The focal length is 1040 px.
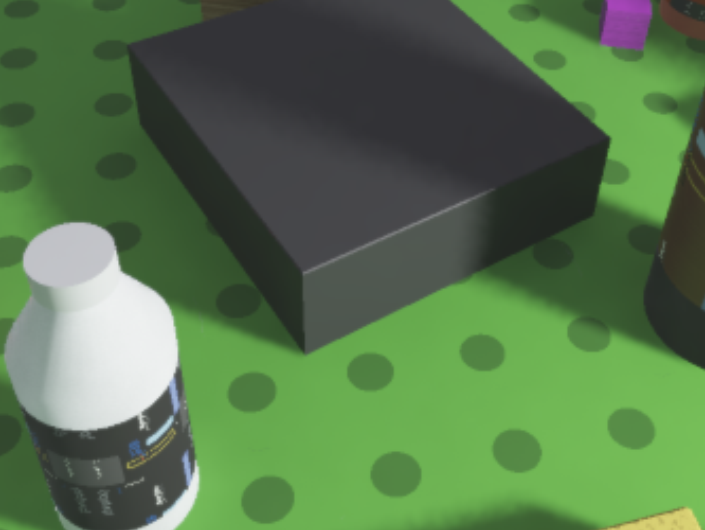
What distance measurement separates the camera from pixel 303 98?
1.856ft

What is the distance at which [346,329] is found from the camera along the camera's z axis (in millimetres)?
530

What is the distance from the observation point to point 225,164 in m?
0.530

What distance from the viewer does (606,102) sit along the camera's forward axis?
0.663 meters

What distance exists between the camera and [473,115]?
558 millimetres

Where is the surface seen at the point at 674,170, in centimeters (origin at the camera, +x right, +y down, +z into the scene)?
(19.7, -5.8, 62.0)

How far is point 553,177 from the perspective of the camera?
54.2cm

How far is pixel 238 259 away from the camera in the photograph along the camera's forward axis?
22.25 inches

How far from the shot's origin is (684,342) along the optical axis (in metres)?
0.517

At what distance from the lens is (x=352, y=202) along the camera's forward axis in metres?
0.512
